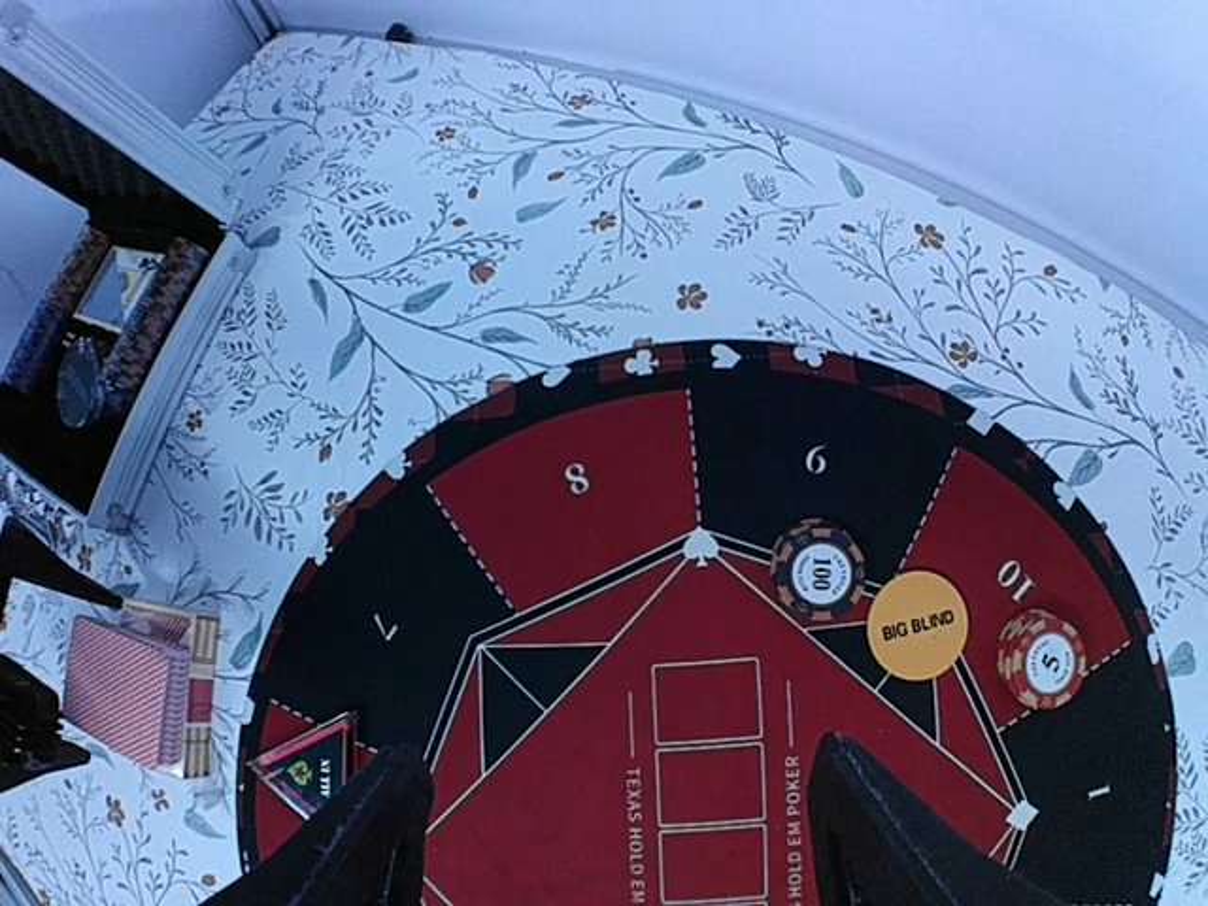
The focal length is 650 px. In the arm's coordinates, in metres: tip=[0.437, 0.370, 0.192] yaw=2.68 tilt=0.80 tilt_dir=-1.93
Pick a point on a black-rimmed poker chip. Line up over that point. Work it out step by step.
Black-rimmed poker chip: pixel (816, 555)
Spot straight below the gripper: (661, 716)
Offset right in the image: about 0.070 m
Offset up in the image: about 0.064 m
Image right, in the arm's axes = (cos(yaw), sin(yaw)) = (cos(2.68), sin(2.68)) = (-0.895, 0.445)
Image up, in the arm's axes = (-sin(yaw), cos(yaw)) = (-0.445, -0.895)
Move = offset right * image right + offset up * image up = 0.070 * (-0.895, 0.445) + 0.064 * (-0.445, -0.895) = (-0.091, -0.026) m
Target = tip + move = (0.437, 0.370) + (-0.091, -0.026) = (0.346, 0.344) m
Length of the move = sqrt((-0.091)^2 + (-0.026)^2) = 0.095 m
Lined up already (within 0.02 m)? 0.095 >= 0.02, so no
